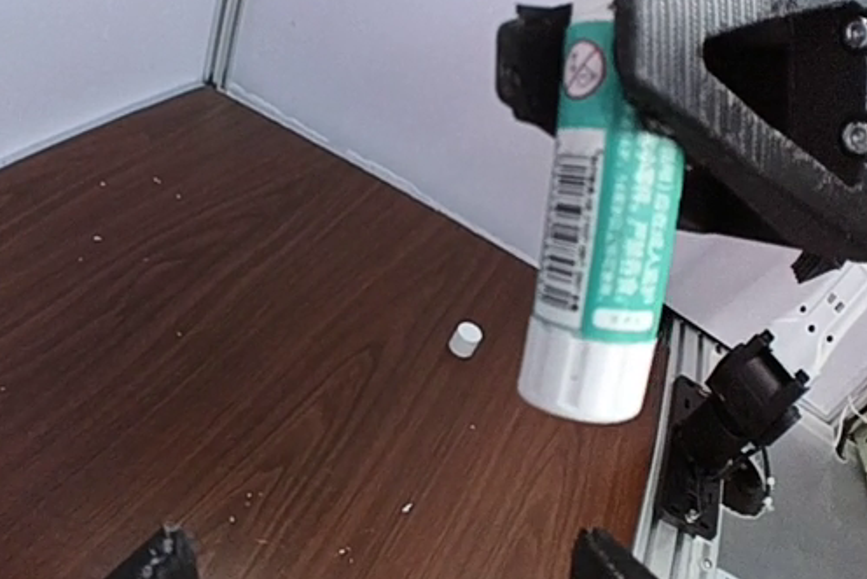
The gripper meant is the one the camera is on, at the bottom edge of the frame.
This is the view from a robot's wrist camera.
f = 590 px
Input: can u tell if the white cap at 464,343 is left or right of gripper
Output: That's right.
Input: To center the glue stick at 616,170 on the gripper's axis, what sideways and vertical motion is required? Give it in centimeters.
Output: Shift 3.5 cm right and 6.4 cm up.
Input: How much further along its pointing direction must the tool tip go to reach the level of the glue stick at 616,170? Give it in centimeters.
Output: About 1.9 cm, forward only.
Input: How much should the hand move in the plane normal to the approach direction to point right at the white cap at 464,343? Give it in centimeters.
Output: The gripper should go 7.3 cm right and 19.8 cm down.
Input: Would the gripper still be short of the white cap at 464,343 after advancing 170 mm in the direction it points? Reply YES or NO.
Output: YES.
